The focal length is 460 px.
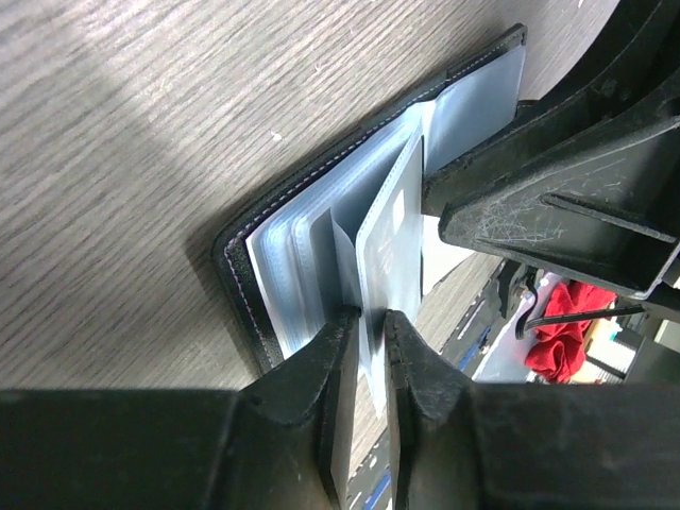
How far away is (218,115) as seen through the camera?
0.098 metres

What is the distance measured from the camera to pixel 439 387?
0.257 ft

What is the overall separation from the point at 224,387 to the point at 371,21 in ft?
0.361

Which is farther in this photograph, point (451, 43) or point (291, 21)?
point (451, 43)

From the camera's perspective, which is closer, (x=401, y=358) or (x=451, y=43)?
(x=401, y=358)

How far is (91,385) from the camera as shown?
4.00 inches

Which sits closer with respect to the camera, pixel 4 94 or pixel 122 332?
pixel 4 94

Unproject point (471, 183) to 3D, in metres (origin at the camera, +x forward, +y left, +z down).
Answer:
(0.172, -0.050, -0.027)

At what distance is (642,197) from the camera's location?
15.0 cm

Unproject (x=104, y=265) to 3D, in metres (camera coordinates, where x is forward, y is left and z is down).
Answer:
(0.092, 0.045, 0.002)

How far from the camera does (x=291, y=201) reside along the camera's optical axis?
11.9cm

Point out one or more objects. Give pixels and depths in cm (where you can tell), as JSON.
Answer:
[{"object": "clear sleeves", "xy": [290, 267]}, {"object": "credit card", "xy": [391, 239], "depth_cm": 14.6}, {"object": "black stitched cover", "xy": [243, 267], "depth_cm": 11.6}]

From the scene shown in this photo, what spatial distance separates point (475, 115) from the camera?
17.4cm

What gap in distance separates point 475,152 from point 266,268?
96 mm

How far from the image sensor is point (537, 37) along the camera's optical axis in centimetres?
20.8

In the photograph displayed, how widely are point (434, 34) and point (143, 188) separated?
0.103 metres

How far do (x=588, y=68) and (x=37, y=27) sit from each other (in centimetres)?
17.6

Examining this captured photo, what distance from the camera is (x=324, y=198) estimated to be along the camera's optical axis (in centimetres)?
12.3
